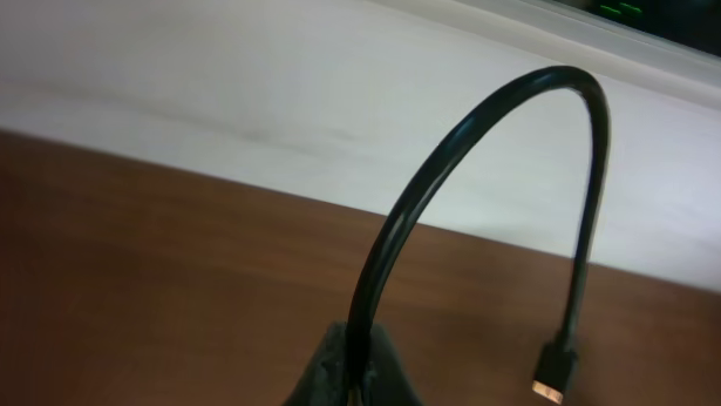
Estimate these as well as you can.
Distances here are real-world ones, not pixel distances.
From the spot at pixel (589,300) to the spot at pixel (67,188) it is 891 mm.
The distance of the spot at pixel (507,244) from the spot at pixel (27,143) is about 815 mm.
Measured from the camera, the spot at pixel (27,143) is 580 mm away.
In terms of distance to the camera, between the spot at pixel (589,300) and the spot at pixel (175,232) the larger belongs to the spot at pixel (589,300).
The spot at pixel (507,244) lies at roughly 717 mm from the camera.
The z-distance from the camera to the spot at pixel (386,248) is 88 mm.
